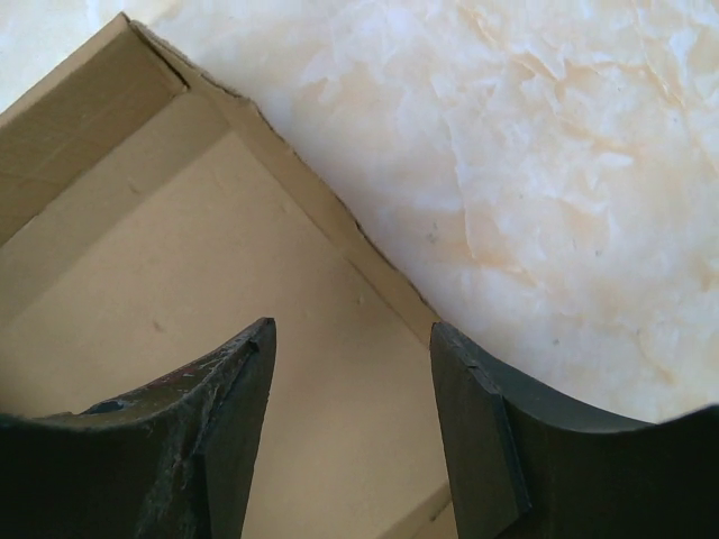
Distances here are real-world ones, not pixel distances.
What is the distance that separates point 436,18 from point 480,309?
0.144 meters

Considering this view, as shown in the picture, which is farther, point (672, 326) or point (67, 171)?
point (672, 326)

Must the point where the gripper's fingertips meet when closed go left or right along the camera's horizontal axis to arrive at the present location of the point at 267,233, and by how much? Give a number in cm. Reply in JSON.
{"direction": "left", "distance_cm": 4.1}

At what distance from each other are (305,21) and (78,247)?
0.152 metres

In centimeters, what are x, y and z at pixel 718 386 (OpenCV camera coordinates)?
(20.0, 6.3, 24.3)

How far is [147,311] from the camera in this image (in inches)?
8.47

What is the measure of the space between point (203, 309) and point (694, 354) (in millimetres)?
264

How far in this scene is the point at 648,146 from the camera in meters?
0.224

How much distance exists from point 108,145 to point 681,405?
0.325 m

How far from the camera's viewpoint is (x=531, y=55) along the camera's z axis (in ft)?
0.703

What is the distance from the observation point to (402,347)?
22.7 cm

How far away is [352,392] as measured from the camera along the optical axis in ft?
0.746

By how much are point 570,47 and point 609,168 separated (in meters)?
0.063

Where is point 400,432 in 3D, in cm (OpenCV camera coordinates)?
(2.2, 8.4, 23.2)

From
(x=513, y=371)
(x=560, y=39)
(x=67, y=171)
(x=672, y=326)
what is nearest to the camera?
(x=513, y=371)

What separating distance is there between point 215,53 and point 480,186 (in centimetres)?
14.2

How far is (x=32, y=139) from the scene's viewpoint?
157 millimetres

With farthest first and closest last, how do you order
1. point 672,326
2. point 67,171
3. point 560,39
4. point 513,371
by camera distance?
point 672,326
point 560,39
point 67,171
point 513,371

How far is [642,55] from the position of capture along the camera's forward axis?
218mm

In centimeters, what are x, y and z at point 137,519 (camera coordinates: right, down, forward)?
(-3.2, 3.5, 6.2)

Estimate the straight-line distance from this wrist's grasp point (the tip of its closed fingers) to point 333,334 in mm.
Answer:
75

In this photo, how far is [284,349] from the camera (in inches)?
8.75

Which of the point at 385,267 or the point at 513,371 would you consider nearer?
the point at 513,371

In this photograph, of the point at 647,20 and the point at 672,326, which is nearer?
the point at 647,20

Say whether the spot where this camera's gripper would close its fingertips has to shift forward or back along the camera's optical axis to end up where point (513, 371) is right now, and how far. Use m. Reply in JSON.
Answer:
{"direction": "back", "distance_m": 0.050}

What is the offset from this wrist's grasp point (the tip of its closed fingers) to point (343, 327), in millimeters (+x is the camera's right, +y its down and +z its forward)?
(-4, 7, 74)

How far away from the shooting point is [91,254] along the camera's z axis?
210 millimetres
